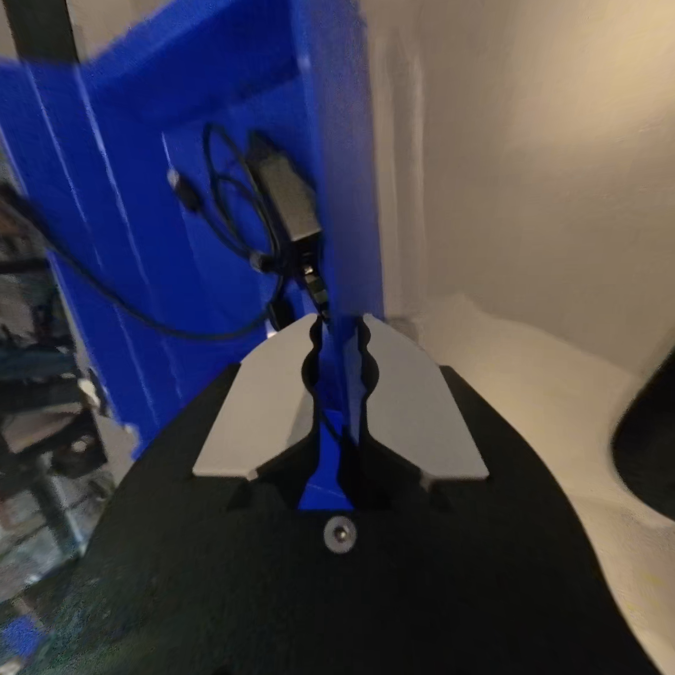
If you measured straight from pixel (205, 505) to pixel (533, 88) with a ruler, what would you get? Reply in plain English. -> I get 8.5 inches.
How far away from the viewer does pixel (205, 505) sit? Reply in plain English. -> It's about 2.2 inches away.
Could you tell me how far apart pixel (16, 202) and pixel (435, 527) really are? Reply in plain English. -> Roughly 10.6 inches.
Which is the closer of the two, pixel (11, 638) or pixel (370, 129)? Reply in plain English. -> Looks like pixel (370, 129).
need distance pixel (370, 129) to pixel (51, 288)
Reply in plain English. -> roughly 102.1 inches
